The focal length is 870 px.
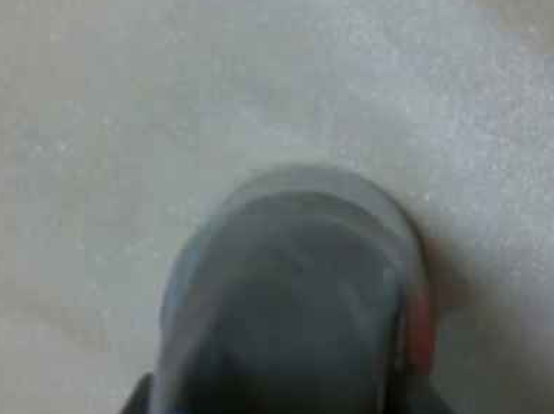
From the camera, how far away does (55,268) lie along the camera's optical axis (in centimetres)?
18.7

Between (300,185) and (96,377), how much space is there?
0.066m

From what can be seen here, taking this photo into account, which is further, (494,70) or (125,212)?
(125,212)

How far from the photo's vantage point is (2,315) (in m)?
0.193

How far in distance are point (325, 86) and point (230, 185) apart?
2.7cm

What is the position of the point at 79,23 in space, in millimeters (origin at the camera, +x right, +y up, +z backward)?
(-38, 36, -170)

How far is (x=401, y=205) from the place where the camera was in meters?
0.169

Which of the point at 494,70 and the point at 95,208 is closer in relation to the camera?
the point at 494,70

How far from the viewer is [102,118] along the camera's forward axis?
175 mm

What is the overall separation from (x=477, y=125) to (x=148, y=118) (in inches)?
2.49

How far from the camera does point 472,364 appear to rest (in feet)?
0.577

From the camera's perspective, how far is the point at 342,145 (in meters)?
0.168

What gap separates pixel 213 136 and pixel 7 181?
0.152 ft

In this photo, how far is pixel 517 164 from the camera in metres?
0.163

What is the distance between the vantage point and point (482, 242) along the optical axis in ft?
0.552

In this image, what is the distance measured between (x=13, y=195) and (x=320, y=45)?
0.072 meters

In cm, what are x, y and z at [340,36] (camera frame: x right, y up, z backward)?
(1.2, 3.1, -16.2)

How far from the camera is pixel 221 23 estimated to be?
0.542ft

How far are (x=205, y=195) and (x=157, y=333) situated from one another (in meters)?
0.033

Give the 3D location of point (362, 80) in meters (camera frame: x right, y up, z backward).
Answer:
(0.016, 0.024, -0.164)
